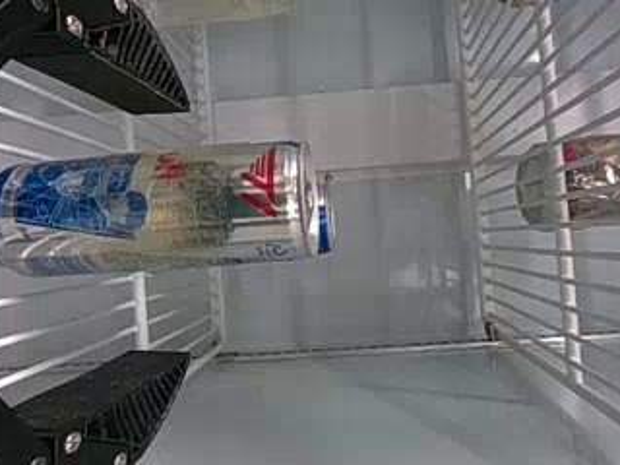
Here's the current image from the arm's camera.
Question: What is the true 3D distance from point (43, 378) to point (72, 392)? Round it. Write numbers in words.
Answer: thirty-eight centimetres

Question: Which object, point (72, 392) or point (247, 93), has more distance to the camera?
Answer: point (247, 93)

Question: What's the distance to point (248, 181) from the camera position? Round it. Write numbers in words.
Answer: seventeen centimetres

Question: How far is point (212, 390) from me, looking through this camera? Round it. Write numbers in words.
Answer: thirty-five centimetres

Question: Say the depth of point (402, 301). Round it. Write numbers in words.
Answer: forty-five centimetres

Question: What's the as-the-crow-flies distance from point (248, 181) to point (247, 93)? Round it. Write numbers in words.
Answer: thirty-four centimetres

